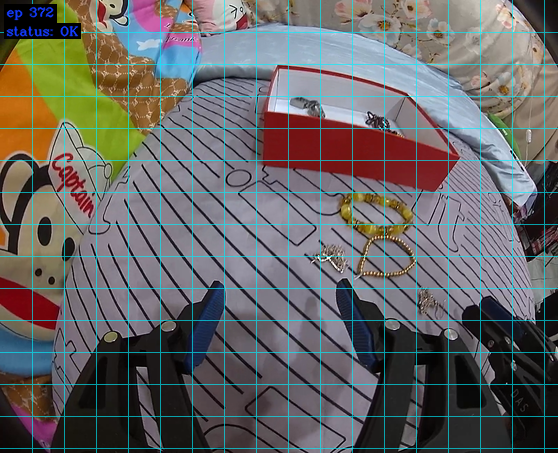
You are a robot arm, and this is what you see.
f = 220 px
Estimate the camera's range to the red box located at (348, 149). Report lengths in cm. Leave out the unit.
19.4
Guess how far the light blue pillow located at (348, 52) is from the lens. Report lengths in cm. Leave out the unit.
51.6
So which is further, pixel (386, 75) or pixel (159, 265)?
pixel (386, 75)
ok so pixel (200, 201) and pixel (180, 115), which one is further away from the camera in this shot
pixel (180, 115)
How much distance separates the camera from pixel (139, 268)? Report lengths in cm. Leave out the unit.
15.0
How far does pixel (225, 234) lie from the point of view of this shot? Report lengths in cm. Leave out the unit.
17.6
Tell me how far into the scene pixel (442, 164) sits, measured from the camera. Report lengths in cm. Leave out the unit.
18.7
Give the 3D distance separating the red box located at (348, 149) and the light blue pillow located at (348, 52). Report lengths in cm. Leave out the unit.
62.5
